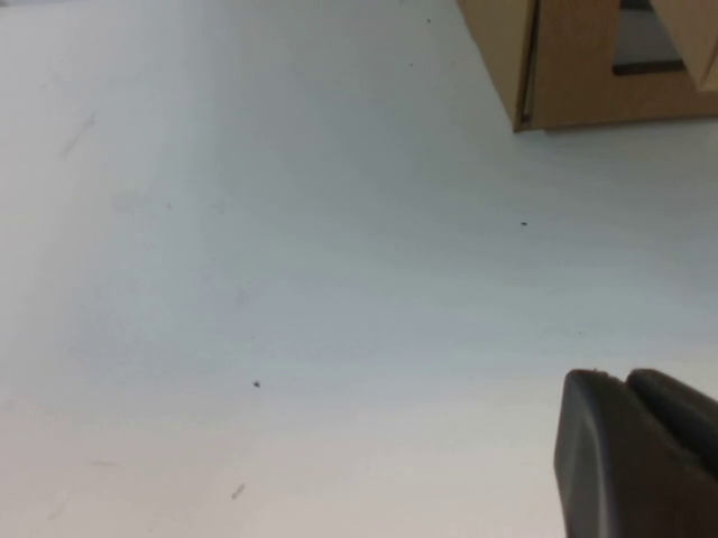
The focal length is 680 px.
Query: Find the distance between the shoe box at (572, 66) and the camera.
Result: 0.386m.
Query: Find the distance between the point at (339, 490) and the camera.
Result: 0.271m.
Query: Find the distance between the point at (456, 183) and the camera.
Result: 0.403m.
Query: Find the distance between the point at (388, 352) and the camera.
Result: 0.317m.
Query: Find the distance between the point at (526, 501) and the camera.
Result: 0.262m.
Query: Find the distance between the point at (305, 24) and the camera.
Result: 0.589m.
